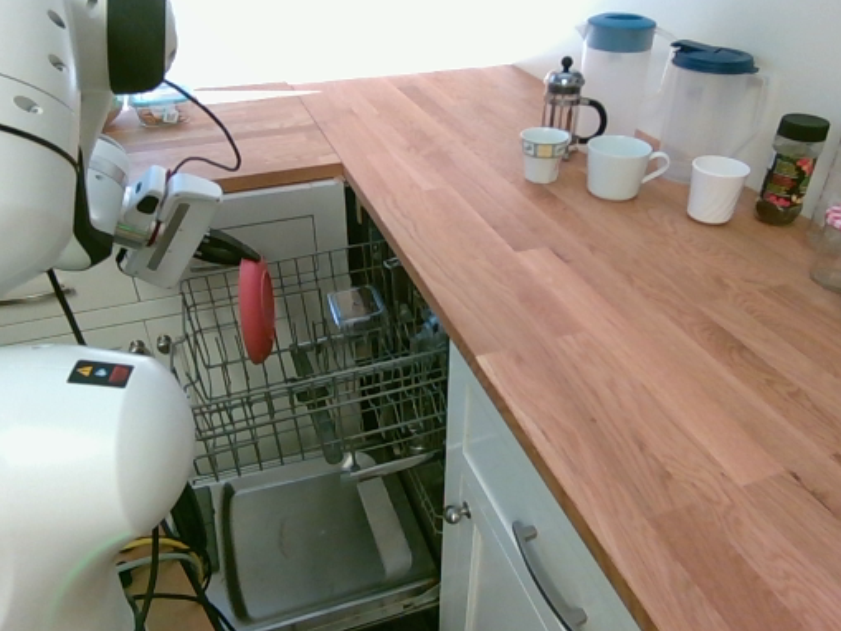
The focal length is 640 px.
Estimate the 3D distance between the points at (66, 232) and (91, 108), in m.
0.17
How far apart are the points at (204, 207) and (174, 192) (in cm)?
5.0
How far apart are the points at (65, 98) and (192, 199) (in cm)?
31.4
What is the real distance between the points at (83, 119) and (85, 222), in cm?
14.1
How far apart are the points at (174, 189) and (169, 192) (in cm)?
0.8
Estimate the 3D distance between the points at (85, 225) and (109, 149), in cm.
12.8
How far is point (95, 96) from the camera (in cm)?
63.2
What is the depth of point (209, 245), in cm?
99.9
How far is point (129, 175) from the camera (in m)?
0.84
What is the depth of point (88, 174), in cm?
78.7
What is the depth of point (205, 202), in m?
0.93
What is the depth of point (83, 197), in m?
0.70
